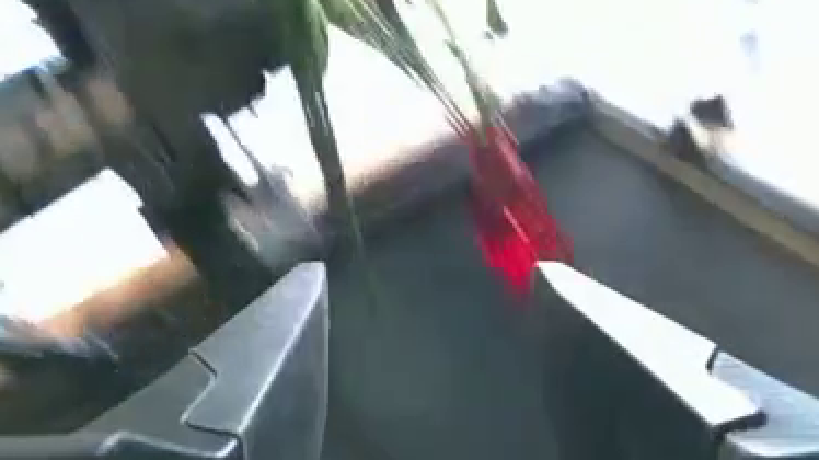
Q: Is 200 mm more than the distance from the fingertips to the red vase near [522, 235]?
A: No.
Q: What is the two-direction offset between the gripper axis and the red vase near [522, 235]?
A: Right 97 mm, then down 174 mm.
